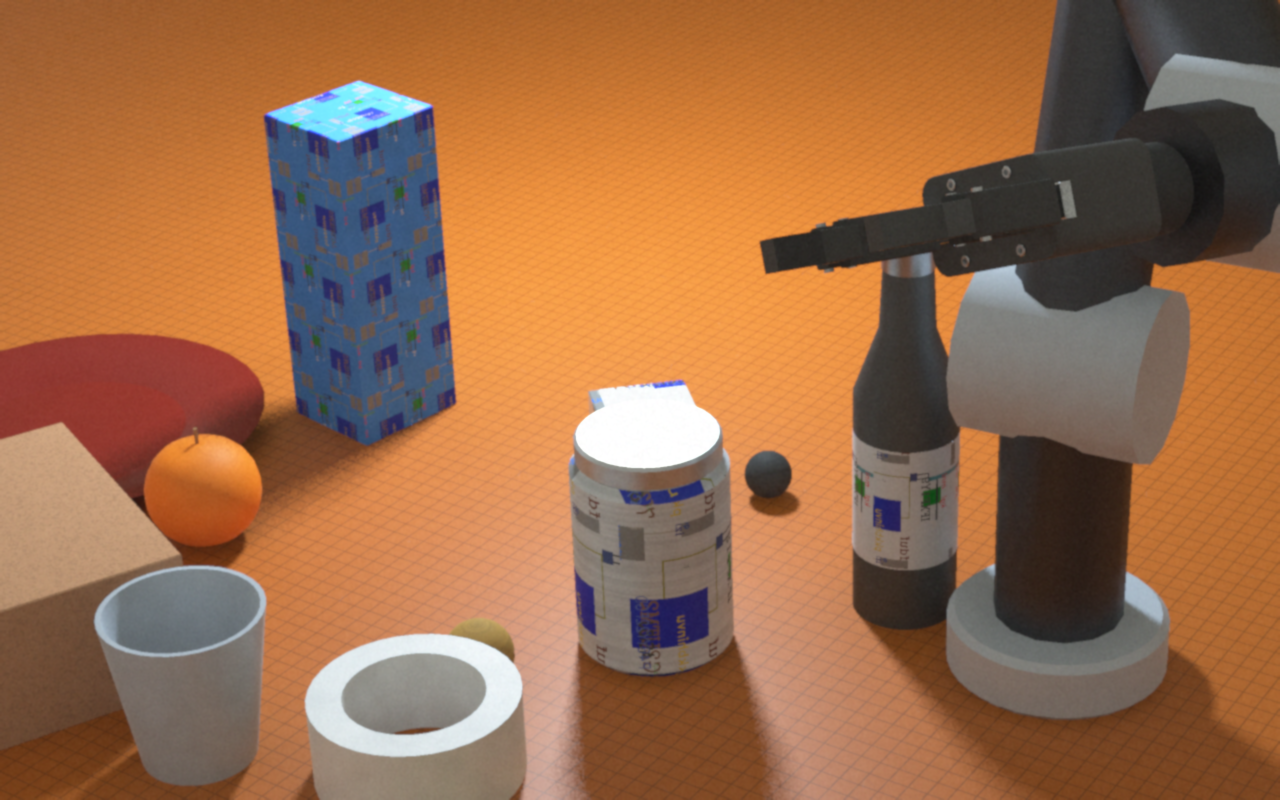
Q1. Camera distance of the jar @ x=652, y=537?
A1. 1.36 m

Q2. Pixel x=700, y=417 — depth?
A2. 1.40 m

Q3. Which is at less depth: the cup @ x=194, y=691 or the ball @ x=768, y=474?
A3. the cup

Q4. Quick one: pixel x=531, y=169 nearer the lens than pixel x=727, y=513? True or false?
A4. false

Q5. Is pixel x=230, y=98 farther from the camera than pixel x=10, y=570? True or false?
A5. true

Q6. Compute the depth of pixel x=502, y=707 in camera coordinates.
A6. 1.30 m

Q7. Tell me the distance from the viewpoint to pixel x=962, y=34.
A7. 2.33 m

